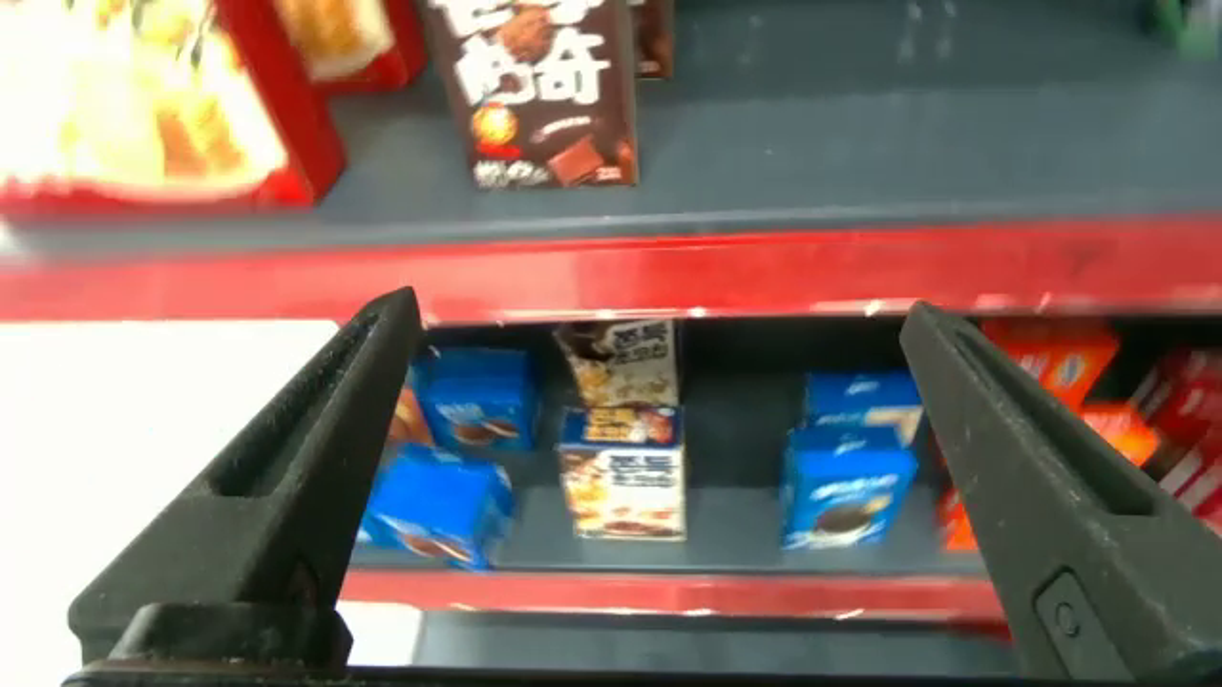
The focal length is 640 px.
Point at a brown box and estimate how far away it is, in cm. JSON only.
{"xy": [537, 65], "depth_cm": 29.0}
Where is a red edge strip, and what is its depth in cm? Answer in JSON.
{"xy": [1135, 264], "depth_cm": 29.1}
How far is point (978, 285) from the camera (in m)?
0.300
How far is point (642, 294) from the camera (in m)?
0.315
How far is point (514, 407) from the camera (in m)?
0.678
